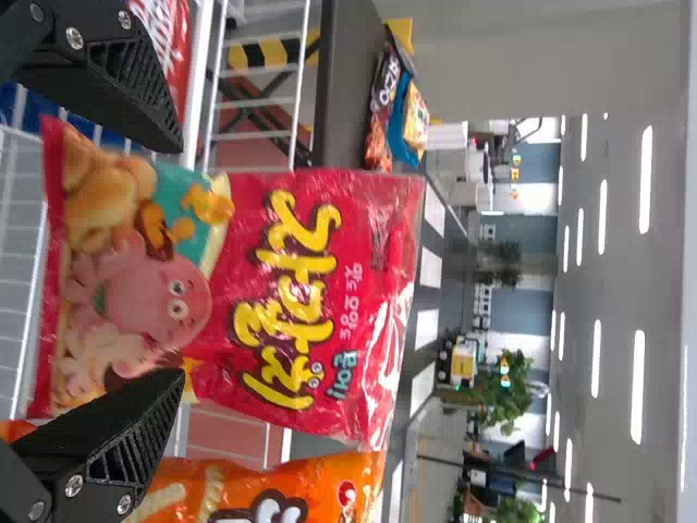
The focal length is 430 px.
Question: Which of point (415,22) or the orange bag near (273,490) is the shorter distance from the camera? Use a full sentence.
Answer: Measured from the camera, the closer of point (415,22) and the orange bag near (273,490) is the orange bag near (273,490).

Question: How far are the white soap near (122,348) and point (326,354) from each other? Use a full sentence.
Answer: I can't tell, because I don't see any white soap.

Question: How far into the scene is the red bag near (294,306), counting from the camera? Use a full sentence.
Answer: The camera sees the red bag near (294,306) at a depth of 241 millimeters.

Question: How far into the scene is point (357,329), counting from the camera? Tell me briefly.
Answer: The distance between the lens and point (357,329) is 250 millimeters.

